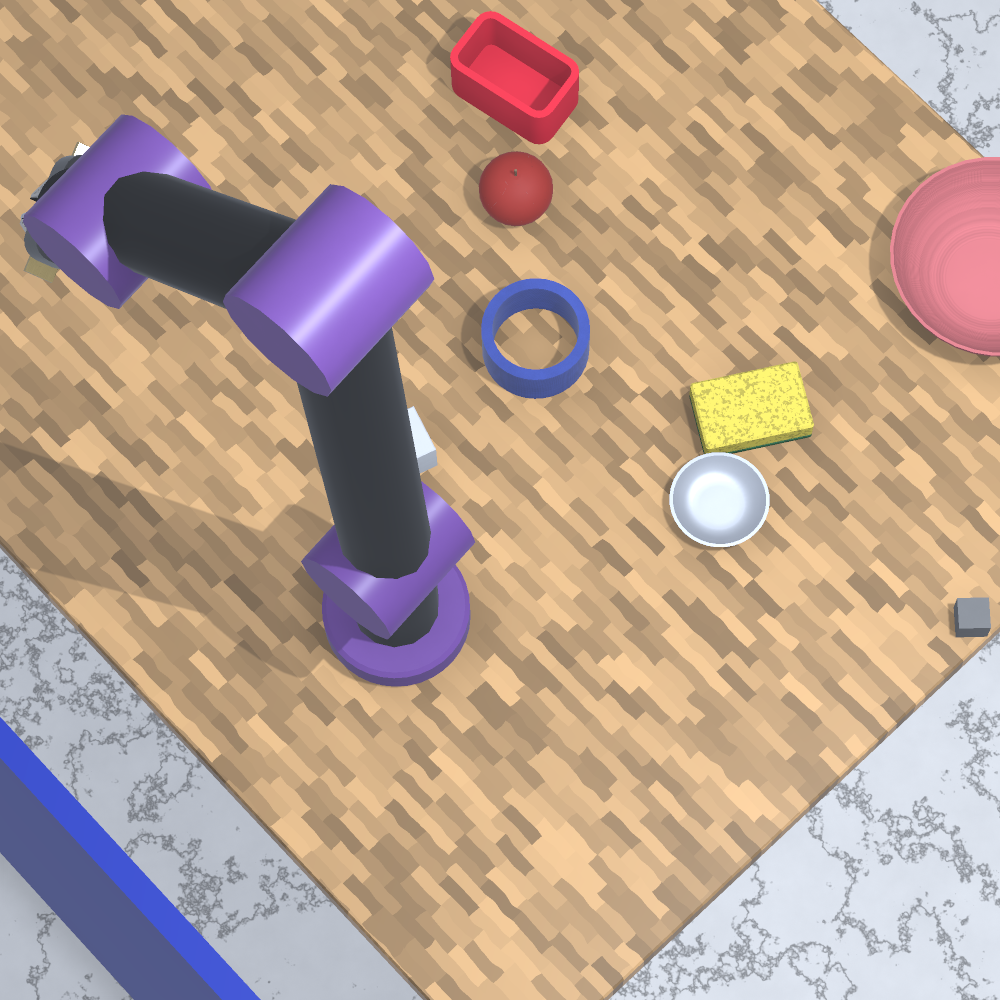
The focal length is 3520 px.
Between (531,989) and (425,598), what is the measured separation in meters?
0.341

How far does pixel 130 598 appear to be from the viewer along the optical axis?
3.053m

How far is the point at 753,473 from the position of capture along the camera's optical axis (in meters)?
3.066

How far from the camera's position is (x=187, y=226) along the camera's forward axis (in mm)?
2442

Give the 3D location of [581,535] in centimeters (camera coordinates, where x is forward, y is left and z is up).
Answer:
(306.7, -7.1, -3.1)

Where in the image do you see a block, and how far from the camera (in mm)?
(972, 617), 3011 mm

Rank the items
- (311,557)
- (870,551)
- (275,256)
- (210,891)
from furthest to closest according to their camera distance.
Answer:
(210,891) > (870,551) > (311,557) > (275,256)

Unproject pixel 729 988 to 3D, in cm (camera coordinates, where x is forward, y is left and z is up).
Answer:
(366.1, -23.9, -50.9)

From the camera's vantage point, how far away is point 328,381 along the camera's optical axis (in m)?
2.332

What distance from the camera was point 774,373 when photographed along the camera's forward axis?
308.1cm

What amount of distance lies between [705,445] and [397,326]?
29.8cm

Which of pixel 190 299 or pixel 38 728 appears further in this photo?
pixel 38 728

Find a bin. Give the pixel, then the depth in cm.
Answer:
[514,77], 320.2 cm

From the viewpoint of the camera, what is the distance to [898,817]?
3717 millimetres

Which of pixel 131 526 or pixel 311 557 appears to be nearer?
pixel 311 557

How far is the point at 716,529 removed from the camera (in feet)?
10.048

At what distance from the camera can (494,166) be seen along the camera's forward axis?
3.118m

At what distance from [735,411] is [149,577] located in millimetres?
531

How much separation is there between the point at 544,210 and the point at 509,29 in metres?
0.171
